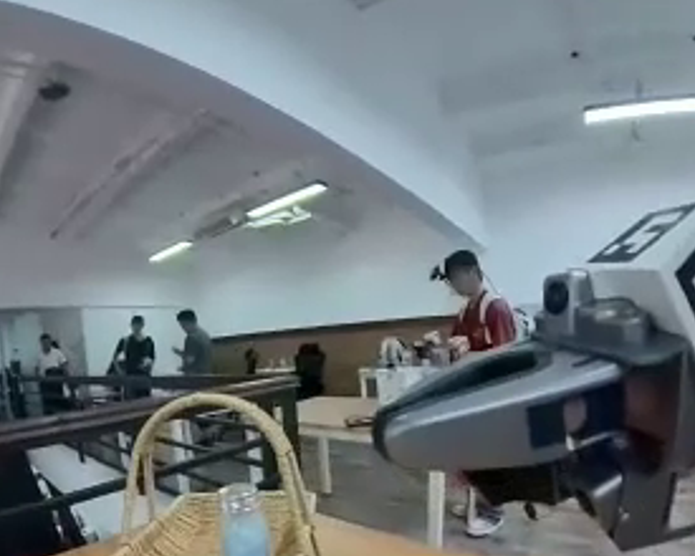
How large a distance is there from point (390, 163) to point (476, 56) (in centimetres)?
163.3

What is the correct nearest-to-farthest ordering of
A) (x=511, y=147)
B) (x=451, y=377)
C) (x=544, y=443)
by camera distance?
(x=544, y=443), (x=451, y=377), (x=511, y=147)

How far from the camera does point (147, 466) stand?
0.274 meters

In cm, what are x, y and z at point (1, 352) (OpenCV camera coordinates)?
(-475.5, 74.1, 396.8)

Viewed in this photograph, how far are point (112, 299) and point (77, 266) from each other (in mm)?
744

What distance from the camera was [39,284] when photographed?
451.7 centimetres

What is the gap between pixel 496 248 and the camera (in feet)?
14.711

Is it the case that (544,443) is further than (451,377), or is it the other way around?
(451,377)

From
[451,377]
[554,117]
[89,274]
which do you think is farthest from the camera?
[89,274]

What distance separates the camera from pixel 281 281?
5858mm

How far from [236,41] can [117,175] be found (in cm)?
320.8

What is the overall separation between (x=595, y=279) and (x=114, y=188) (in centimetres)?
500.7

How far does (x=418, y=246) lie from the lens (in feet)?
16.576

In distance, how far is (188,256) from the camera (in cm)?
593.0

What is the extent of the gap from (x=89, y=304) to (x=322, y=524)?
581.1cm

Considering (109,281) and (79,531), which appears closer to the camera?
(79,531)

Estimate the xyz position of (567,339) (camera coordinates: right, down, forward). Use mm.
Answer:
(112, 26, 186)

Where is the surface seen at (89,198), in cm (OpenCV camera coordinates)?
(-310.8, -115.7, 422.7)

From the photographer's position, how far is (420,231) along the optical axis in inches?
198.66

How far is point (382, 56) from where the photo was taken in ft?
9.158

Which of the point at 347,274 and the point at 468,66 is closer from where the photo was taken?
the point at 468,66

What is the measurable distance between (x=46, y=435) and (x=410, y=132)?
115.85 inches

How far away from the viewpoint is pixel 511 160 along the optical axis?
451.4 centimetres
